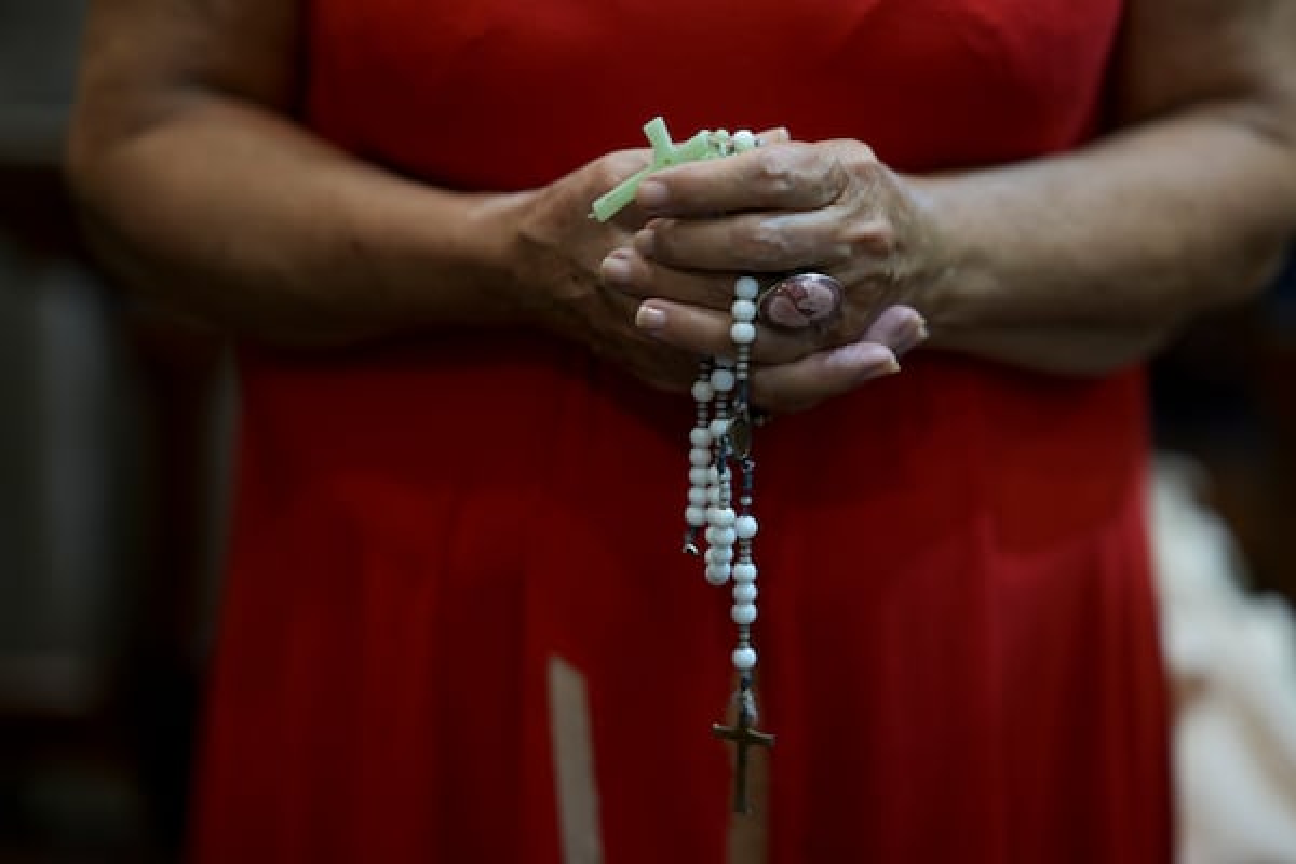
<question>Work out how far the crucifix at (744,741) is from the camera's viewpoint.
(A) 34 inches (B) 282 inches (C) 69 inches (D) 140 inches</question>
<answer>A</answer>
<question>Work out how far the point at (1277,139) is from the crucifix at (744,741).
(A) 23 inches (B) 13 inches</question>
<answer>B</answer>
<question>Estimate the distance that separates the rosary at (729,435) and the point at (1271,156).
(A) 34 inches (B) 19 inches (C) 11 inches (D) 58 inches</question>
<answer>C</answer>
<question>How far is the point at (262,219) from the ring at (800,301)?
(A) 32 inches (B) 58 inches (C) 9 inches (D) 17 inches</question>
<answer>C</answer>
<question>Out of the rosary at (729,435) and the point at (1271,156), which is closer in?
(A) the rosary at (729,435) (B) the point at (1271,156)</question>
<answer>A</answer>
